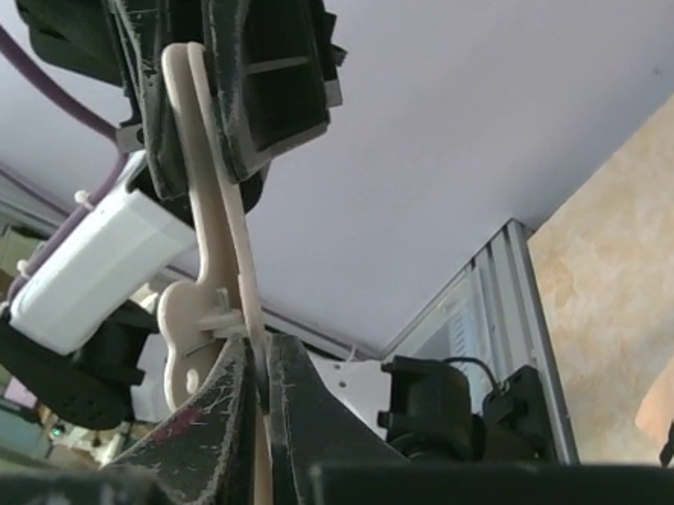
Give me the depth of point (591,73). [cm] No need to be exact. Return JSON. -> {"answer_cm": 67}
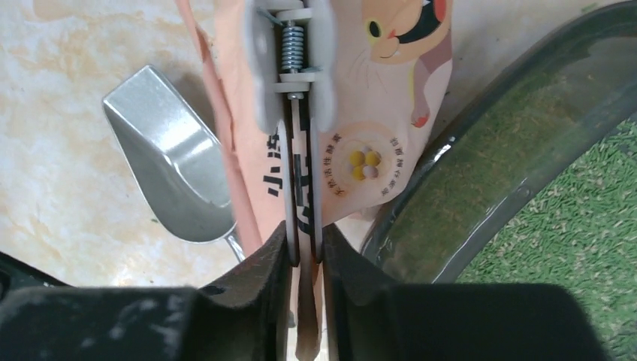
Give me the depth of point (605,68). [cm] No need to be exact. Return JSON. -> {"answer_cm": 15}
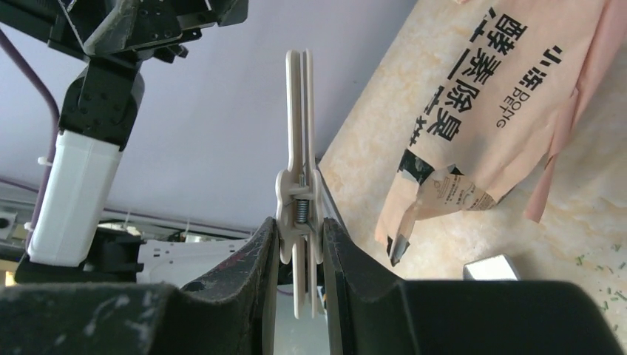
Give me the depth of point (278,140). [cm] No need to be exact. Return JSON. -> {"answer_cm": 76}
